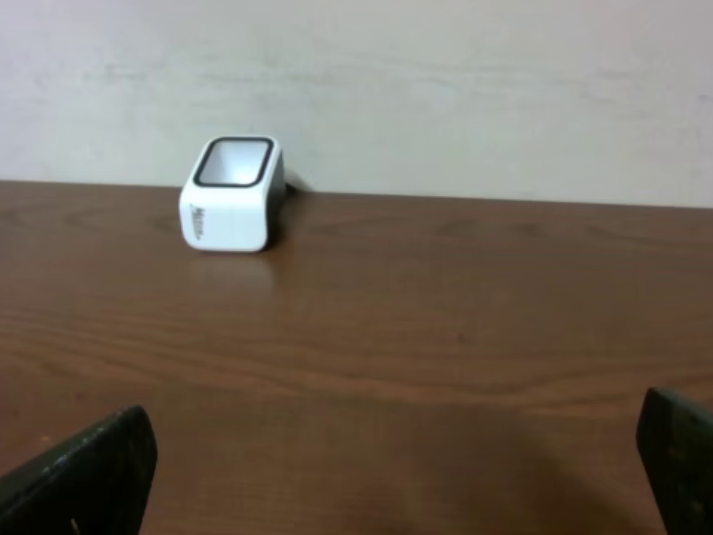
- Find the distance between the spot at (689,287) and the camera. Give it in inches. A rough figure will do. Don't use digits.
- Sixteen inches
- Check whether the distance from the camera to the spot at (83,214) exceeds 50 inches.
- No
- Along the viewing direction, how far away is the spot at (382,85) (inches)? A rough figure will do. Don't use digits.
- Twenty-one inches
